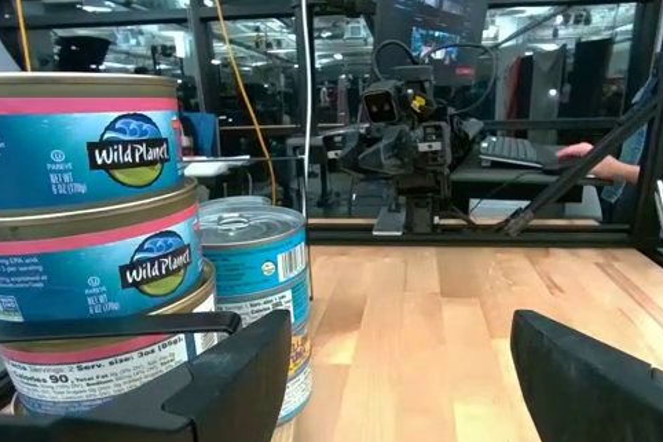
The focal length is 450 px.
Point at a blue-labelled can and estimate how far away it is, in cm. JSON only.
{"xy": [44, 141], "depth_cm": 13.4}
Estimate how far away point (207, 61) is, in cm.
243.7
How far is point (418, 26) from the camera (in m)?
0.924
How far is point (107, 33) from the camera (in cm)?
251.4
